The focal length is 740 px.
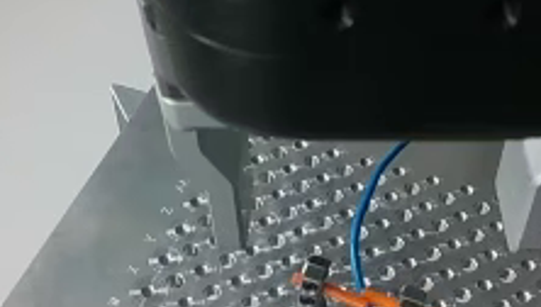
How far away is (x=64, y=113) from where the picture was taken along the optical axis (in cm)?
48.1

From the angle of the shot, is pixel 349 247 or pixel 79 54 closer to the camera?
pixel 349 247

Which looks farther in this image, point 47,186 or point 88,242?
point 47,186

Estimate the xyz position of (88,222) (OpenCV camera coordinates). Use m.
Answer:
(-0.096, 0.037, 0.399)

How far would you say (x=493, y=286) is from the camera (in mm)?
371

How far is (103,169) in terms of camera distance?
42.2 centimetres

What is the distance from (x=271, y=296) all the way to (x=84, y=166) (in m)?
0.152

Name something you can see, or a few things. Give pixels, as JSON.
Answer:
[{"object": "orange clip", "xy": [366, 300]}]

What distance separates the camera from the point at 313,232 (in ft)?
1.292

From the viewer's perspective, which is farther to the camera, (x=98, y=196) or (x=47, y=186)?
(x=47, y=186)

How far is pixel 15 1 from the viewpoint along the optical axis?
559mm

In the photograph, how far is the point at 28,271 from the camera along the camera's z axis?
0.379 m

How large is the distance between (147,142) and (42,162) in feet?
0.216

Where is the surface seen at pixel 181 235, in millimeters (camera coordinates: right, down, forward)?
(-47, 43, 394)

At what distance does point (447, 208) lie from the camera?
1.328 feet

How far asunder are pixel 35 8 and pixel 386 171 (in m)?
0.292

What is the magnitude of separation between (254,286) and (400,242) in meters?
0.083

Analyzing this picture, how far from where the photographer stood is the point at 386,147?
1.425ft
